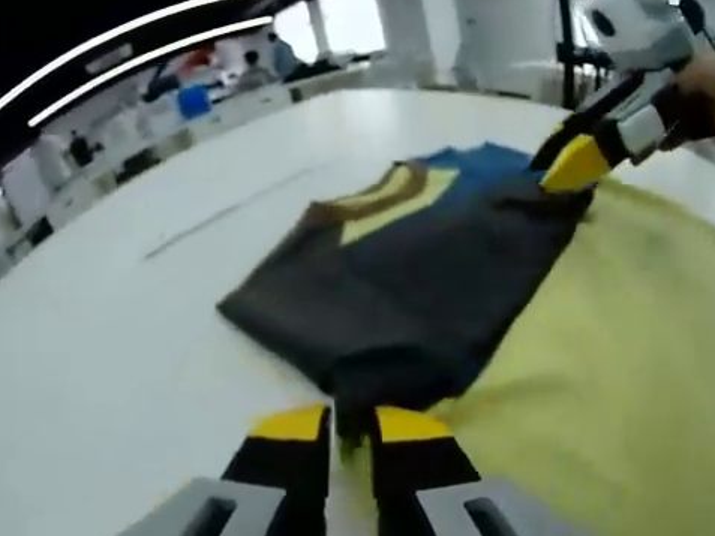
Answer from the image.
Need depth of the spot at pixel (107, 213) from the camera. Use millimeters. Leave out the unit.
512

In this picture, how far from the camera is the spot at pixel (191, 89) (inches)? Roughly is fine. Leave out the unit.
70

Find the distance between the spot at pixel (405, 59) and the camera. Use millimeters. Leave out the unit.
2169

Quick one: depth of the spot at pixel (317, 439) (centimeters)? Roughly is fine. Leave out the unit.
8

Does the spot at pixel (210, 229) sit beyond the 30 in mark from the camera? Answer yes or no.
no

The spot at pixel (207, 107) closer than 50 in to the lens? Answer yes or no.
no

